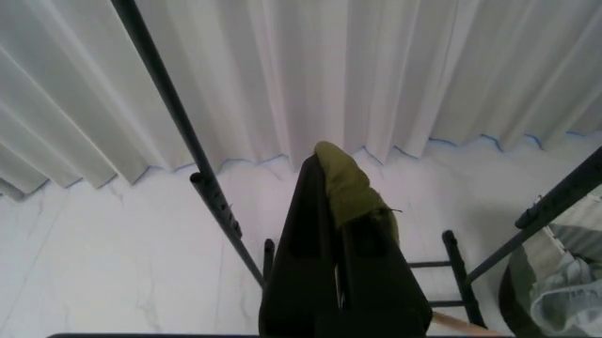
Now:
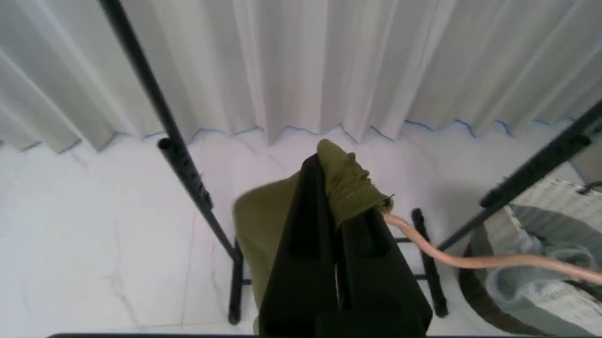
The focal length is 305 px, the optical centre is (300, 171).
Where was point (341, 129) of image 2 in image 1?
[365, 151]
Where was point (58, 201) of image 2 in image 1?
[97, 233]
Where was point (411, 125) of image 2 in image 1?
[435, 142]
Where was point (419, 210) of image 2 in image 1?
[450, 232]
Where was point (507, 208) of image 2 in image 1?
[547, 229]
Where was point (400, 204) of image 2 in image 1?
[429, 227]
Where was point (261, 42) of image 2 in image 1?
[282, 75]
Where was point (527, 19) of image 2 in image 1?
[548, 33]
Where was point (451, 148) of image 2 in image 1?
[480, 166]
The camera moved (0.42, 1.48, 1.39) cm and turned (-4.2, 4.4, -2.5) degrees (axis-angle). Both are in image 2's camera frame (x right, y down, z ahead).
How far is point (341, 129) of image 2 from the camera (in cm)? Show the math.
In image 1: (365, 151)
Lens distortion: small
Without the rotation = (365, 151) rotated by (4.2, -4.4, 2.5) degrees = (343, 131)
Parallax in x = 343 − 341 = 2 px, too small to triangulate
Depth ≈ 149.2 cm
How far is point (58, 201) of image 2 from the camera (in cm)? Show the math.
In image 1: (97, 233)
Lens distortion: small
Without the rotation = (97, 233) rotated by (4.2, -4.4, 2.5) degrees = (62, 203)
Parallax in x = 62 − 58 = 4 px, too small to triangulate
Depth ≈ 125.1 cm
